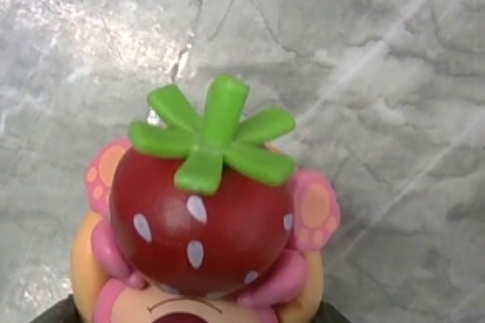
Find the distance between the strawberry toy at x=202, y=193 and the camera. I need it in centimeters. around 10.3 cm
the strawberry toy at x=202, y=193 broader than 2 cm yes
